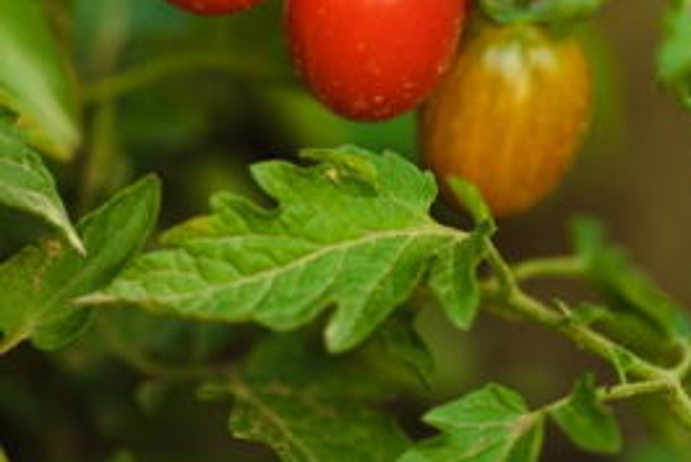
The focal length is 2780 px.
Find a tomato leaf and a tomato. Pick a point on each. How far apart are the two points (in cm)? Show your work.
Tomato leaf: pixel (311, 251), depth ≈ 48.0 cm
Tomato: pixel (374, 16), depth ≈ 51.6 cm
Difference in the image plane ≈ 4.1 cm
Depth difference = 51.6 − 48.0 = 3.6 cm
Distance = √(difference in the image plane² + depth difference²) = √(4.1² + 3.6²) = 5.5 cm
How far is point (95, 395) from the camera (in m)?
0.635
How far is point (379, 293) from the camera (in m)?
0.479
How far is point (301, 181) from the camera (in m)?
0.484
